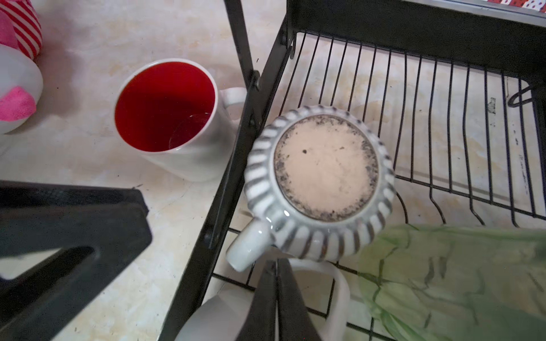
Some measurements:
Operator: Report the depth value at the red mug at <165, 106>. Give it in mm. Just the number.
Robot: 196
Operator: Report the depth value at the ribbed mug at <321, 183>. Give it in mm. Just the number.
Robot: 110
Operator: Report the depth value at the spot at pixel <50, 327>. Give it in mm. Just the number.
Robot: 56
Operator: Report the depth value at the spot at pixel <136, 105>. Give it in mm. Just the number.
Robot: 170
